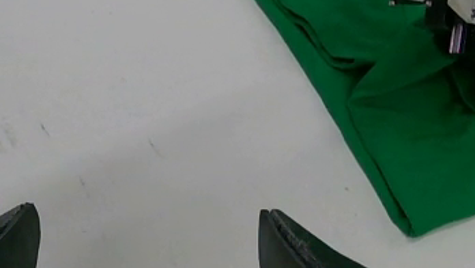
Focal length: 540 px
**Question:** Is the green cloth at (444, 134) at a distance of less than 200 mm from the tips of the gripper fingers?
**Answer:** No

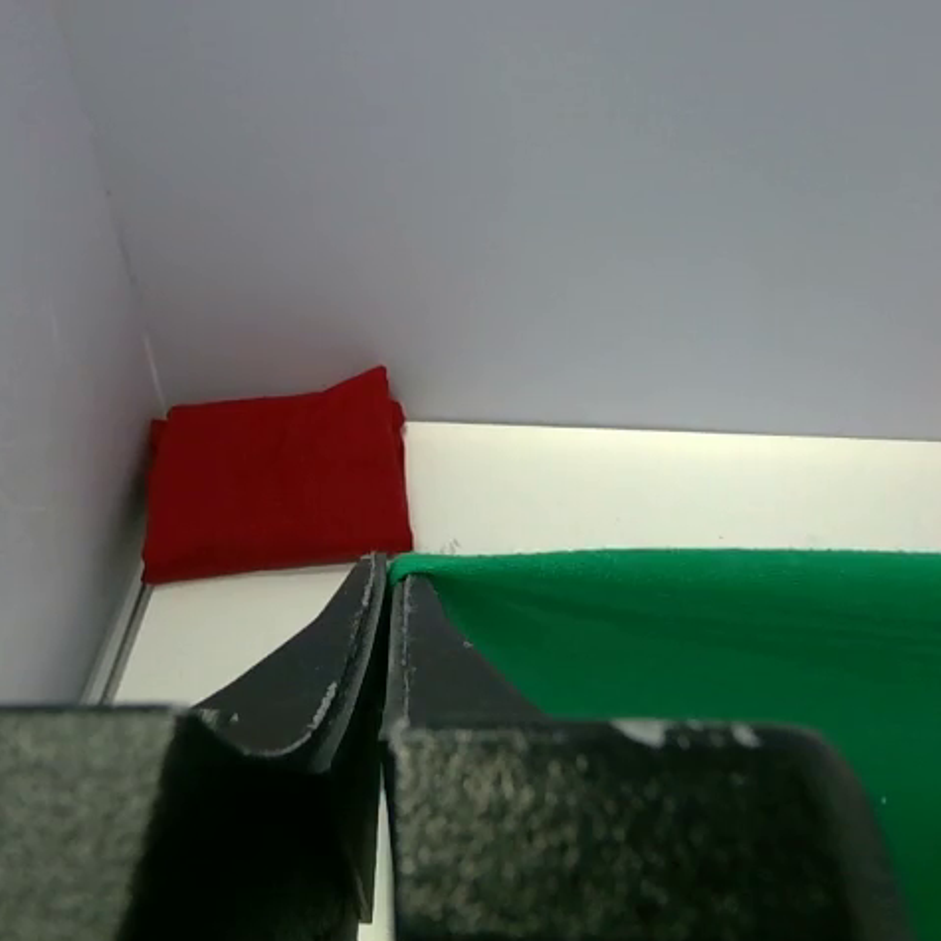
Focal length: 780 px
**Question:** Is the green cloth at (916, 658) at a distance of less than 50 mm from the tips of the gripper fingers?
**Answer:** No

